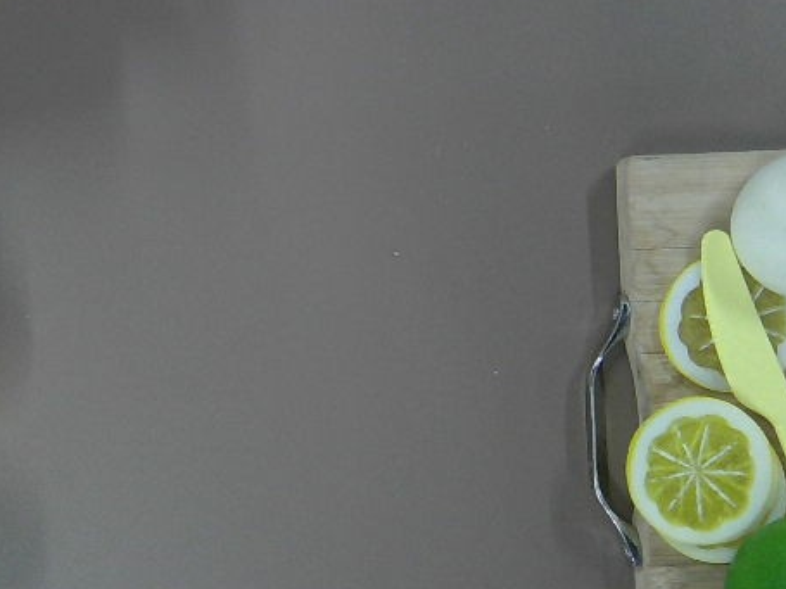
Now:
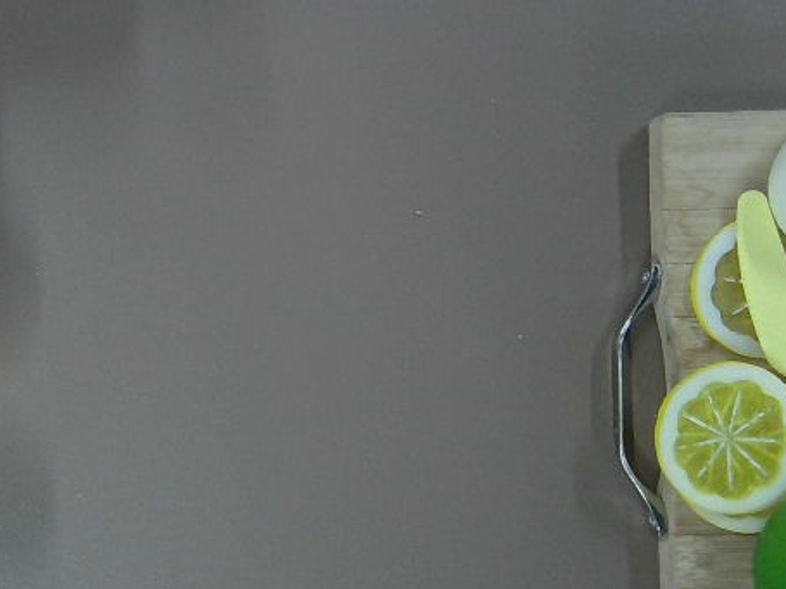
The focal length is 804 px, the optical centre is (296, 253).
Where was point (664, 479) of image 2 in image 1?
[637, 511]
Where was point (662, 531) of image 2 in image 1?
[637, 561]
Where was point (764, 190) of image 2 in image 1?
[726, 230]
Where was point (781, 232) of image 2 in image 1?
[744, 270]
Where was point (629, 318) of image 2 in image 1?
[601, 354]
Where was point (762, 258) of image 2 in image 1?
[726, 295]
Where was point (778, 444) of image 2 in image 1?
[745, 477]
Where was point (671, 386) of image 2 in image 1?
[642, 420]
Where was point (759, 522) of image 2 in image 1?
[729, 552]
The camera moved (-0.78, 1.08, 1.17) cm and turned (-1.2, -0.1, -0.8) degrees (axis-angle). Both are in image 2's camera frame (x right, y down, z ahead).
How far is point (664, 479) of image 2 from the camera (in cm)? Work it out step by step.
In image 1: (637, 511)
Lens distortion: small
With the camera's turn undone = (637, 511) rotated by (1.2, 0.1, 0.8) degrees = (633, 497)
Disparity in x = 633 - 664 = -31 px
Pixels from centre = 633 - 296 = 337 px
Depth = (focal length × move right - pixels from centre × move ahead) / disparity = (804 × (-0.78) - 337 × 1.17) / (-31) = (-627.12 - 394.29) / (-31) = -1021.41 / (-31) = 32.9 cm
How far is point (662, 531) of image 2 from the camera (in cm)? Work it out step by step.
In image 1: (637, 561)
Lens distortion: small
With the camera's turn undone = (637, 561) rotated by (1.2, 0.1, 0.8) degrees = (632, 547)
Disparity in x = 632 - 662 = -30 px
Pixels from centre = 632 - 296 = 336 px
Depth = (focal length × move right - pixels from centre × move ahead) / disparity = (804 × (-0.78) - 336 × 1.17) / (-30) = (-627.12 - 393.12) / (-30) = -1020.24 / (-30) = 34.0 cm
